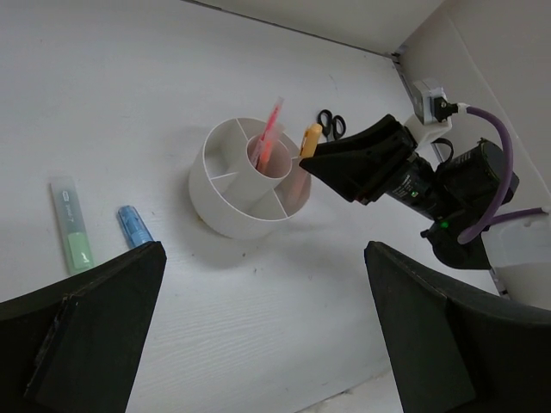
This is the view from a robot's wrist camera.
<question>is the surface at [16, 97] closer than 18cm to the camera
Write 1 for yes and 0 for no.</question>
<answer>0</answer>
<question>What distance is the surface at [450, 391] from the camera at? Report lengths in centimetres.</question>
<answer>Roughly 7.9cm from the viewpoint.</answer>
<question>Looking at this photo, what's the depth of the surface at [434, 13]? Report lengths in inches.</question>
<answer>It's roughly 34.2in from the lens.</answer>
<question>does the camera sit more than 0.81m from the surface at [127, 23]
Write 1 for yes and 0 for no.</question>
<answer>0</answer>
